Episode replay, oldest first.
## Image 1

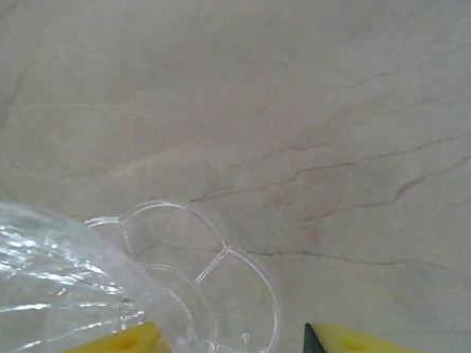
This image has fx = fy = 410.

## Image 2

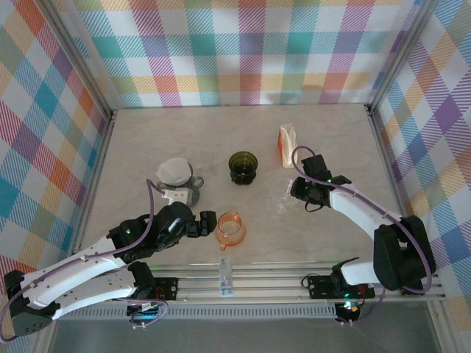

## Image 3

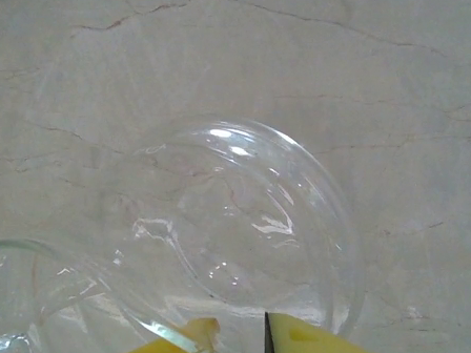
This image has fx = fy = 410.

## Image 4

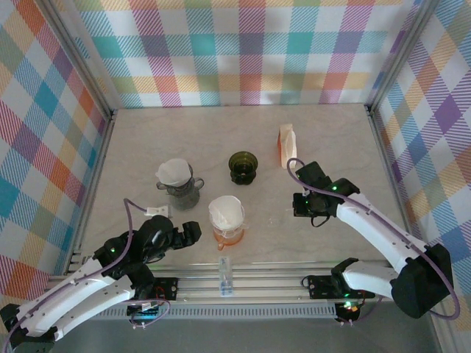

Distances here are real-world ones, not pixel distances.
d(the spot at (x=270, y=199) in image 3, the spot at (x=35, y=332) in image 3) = 14.6 cm.
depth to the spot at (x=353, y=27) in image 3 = 17.8 cm.
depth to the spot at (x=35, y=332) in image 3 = 21.7 cm.
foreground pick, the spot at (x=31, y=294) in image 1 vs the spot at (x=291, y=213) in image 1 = The spot at (x=291, y=213) in image 1.
